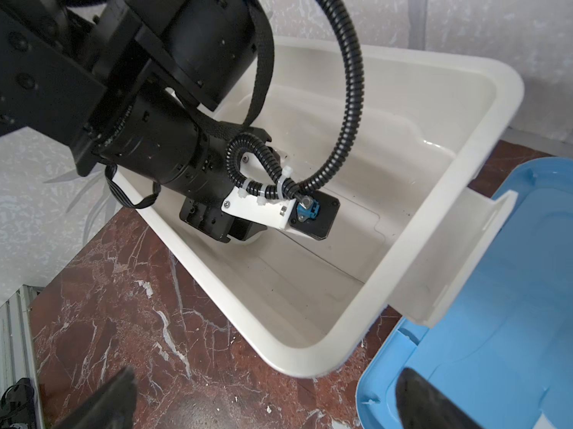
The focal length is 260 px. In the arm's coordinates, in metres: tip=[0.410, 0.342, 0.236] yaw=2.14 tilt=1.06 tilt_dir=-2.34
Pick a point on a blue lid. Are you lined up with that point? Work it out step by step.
Blue lid: at (531, 349)
Where the gripper would land if lowered straight down: (339, 391)
Offset right in the image: about 0.171 m
Offset up in the image: about 0.027 m
Image right, in the arm's axes = (cos(yaw), sin(yaw)) = (cos(2.14), sin(2.14)) = (-0.539, 0.842)
Image up, in the arm's axes = (-sin(yaw), cos(yaw)) = (-0.842, -0.539)
Move = offset right * image right + offset up * image up = 0.171 * (-0.539, 0.842) + 0.027 * (-0.842, -0.539) = (-0.115, 0.129) m
Target = tip + move = (0.410, 0.342) + (-0.115, 0.129) = (0.295, 0.471) m
Length of the move = sqrt((-0.115)^2 + 0.129^2) = 0.173 m
Lined up (within 0.02 m)? 0.173 >= 0.02, so no
